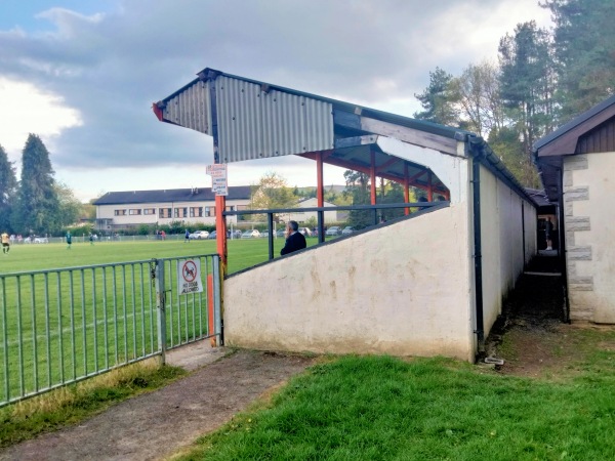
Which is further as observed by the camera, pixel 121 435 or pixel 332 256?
pixel 332 256

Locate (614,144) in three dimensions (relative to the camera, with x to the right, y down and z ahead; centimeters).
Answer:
(509, -142, 834)

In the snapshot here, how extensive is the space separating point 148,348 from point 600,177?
7.85 m

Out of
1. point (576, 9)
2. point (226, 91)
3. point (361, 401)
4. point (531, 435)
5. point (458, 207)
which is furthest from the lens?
point (576, 9)

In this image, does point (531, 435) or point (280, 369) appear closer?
point (531, 435)

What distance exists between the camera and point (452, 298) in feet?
19.9

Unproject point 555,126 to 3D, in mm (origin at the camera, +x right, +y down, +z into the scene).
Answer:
(17644, -7416, 35844)

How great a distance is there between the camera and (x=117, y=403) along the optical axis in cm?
502

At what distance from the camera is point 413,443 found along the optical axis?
3.71 meters

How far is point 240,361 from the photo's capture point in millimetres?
6543

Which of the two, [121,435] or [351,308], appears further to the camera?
[351,308]

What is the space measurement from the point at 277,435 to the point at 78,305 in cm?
913

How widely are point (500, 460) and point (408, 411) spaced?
1.01 meters

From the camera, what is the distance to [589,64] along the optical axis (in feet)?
102

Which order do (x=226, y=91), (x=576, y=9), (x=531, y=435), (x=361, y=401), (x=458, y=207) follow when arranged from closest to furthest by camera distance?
1. (x=531, y=435)
2. (x=361, y=401)
3. (x=458, y=207)
4. (x=226, y=91)
5. (x=576, y=9)

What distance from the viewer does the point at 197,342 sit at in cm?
771

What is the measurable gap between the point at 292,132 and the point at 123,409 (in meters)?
4.21

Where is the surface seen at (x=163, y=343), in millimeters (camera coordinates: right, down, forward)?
(-1768, 1390, 6172)

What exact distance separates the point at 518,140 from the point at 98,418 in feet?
131

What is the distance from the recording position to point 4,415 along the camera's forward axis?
4422 mm

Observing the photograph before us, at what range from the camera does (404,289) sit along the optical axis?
6.33m

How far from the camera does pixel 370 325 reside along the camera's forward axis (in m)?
6.50

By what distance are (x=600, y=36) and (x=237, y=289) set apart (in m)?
34.1
